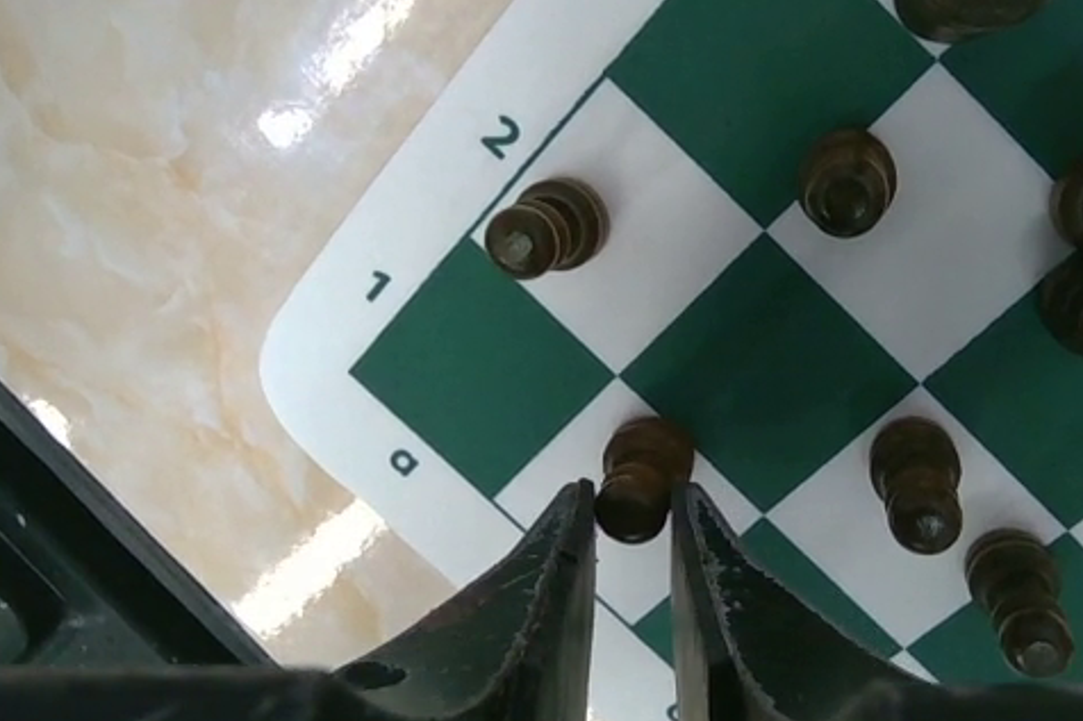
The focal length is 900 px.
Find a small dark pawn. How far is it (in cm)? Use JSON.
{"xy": [1013, 578], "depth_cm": 14.6}
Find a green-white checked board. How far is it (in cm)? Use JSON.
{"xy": [711, 26], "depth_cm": 14.1}
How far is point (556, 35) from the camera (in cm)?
14.6
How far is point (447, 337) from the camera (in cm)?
16.5
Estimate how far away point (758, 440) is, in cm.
16.0
